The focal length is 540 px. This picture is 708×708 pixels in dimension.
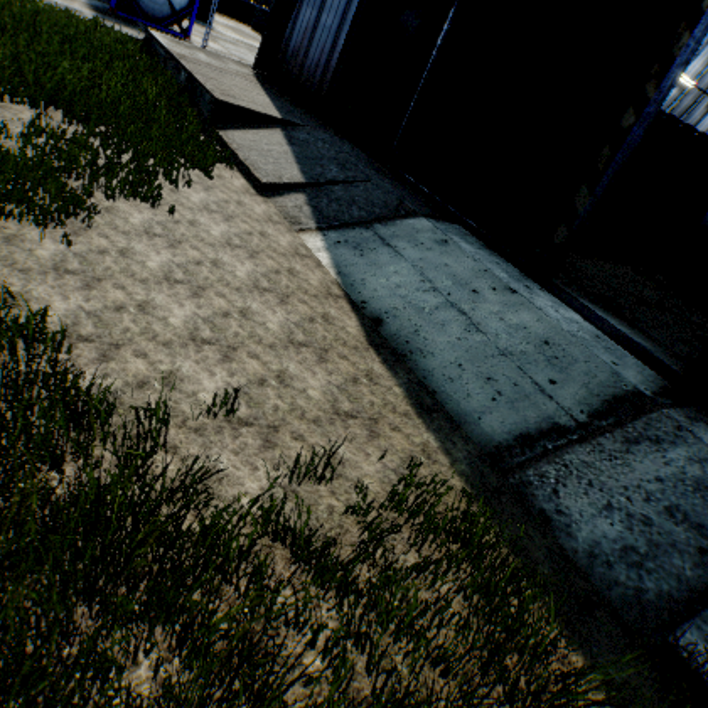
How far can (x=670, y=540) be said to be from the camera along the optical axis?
466 cm

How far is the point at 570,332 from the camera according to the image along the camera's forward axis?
6.76 m

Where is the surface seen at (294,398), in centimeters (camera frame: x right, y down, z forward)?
(-51, 35, 463)

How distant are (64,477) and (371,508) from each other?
2021 millimetres

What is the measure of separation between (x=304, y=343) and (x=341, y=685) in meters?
3.15

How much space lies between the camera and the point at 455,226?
29.7 ft

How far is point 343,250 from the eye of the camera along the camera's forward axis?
24.9 ft

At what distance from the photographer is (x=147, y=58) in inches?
514

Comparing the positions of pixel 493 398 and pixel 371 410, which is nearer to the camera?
pixel 371 410

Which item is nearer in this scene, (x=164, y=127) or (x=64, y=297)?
(x=64, y=297)

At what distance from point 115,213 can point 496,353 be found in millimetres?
4682

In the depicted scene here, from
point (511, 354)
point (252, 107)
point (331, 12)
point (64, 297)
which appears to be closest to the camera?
point (64, 297)

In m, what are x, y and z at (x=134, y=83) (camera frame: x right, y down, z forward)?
(-4.44, -5.48, 10.28)

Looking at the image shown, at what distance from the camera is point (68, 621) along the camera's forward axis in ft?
7.98

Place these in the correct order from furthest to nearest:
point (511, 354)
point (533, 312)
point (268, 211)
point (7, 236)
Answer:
point (268, 211)
point (533, 312)
point (511, 354)
point (7, 236)

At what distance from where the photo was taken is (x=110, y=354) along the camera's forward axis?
4145 mm

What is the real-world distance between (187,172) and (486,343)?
4889 mm

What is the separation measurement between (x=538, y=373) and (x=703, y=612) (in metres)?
2.60

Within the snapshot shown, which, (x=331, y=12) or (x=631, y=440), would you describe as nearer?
(x=631, y=440)

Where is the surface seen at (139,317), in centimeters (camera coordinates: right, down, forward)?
(-188, -34, 466)

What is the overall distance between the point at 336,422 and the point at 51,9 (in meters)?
14.8

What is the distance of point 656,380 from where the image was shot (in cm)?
656

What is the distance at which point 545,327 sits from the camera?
6.74m
